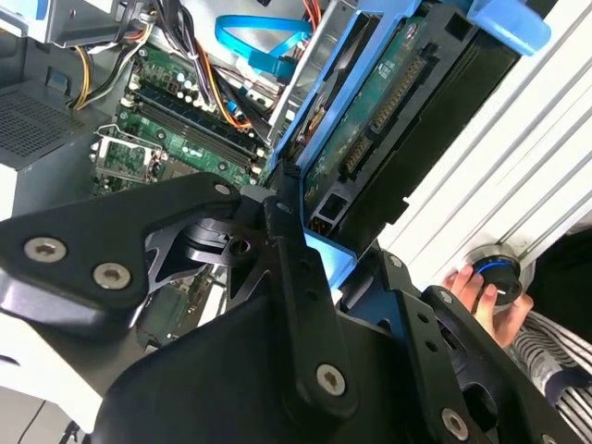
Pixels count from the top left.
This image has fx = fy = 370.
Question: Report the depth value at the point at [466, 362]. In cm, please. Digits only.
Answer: 10.1

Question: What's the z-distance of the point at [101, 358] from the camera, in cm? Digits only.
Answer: 6.3

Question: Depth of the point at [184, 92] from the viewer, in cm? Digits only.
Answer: 37.4

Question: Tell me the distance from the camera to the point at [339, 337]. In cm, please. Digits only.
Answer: 7.3

